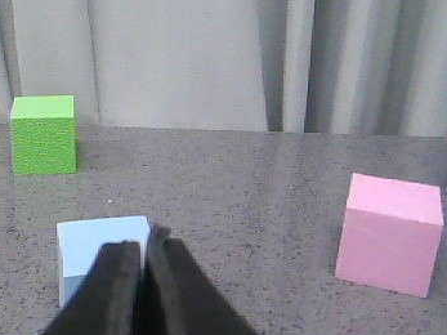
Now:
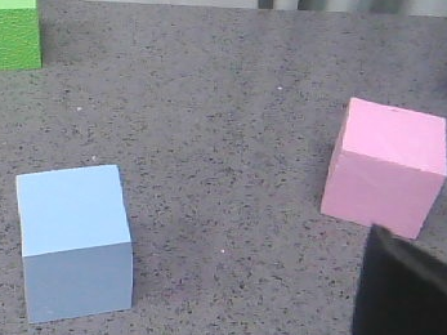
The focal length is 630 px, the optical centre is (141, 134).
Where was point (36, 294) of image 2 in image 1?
hidden
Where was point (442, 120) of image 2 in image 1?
[436, 189]
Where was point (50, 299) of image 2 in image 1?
hidden
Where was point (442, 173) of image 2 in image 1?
[439, 224]
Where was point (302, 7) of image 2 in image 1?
[308, 130]
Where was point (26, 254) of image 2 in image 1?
[66, 275]
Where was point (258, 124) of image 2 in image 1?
[273, 212]
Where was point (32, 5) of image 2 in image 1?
[71, 116]
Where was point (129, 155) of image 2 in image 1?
hidden
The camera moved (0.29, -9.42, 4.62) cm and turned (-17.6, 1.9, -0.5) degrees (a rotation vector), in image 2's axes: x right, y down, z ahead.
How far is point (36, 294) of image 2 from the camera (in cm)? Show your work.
In image 1: hidden, so can't triangulate
Estimated depth ≈ 34.4 cm
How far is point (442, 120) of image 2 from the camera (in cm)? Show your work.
In image 1: (436, 189)
Lens distortion: small
With the camera's turn undone = (436, 189) rotated by (17.6, -1.9, 0.5) degrees = (417, -4)
Shift in y = -4 − 120 = -124 px
Pixels from centre = -4 − 134 = -138 px
Depth = (focal length × move down − pixels from centre × move ahead) / shift = (630 × (-9.42) − (-138) × 4.62) / (-124) = (-5934.6 − (-637.56)) / (-124) = -5297.04 / (-124) = 42.7 cm
